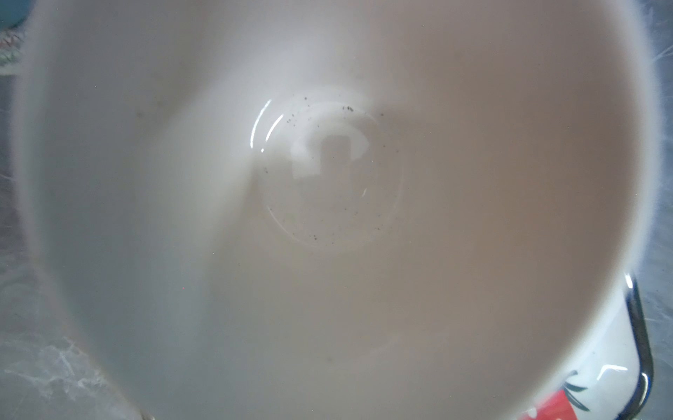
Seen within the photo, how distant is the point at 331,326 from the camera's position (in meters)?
0.07

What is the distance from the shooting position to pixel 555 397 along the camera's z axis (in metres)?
0.19

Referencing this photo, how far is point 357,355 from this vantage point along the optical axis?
0.214 ft

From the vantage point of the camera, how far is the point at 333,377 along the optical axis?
0.07 metres
